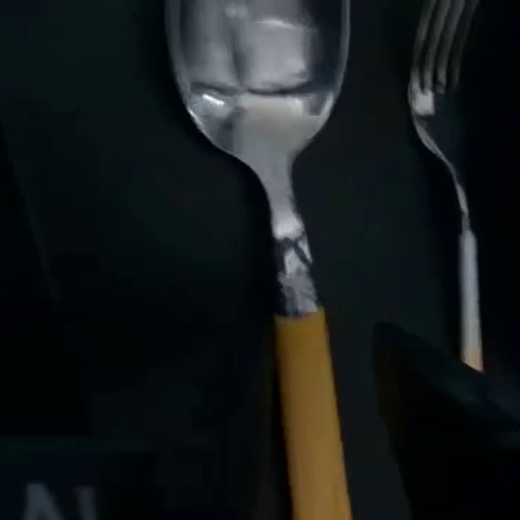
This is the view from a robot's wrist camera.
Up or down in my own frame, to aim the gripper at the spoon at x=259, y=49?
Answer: Up.
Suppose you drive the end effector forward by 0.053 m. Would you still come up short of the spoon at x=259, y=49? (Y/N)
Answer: N.
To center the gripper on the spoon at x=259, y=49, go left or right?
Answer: left
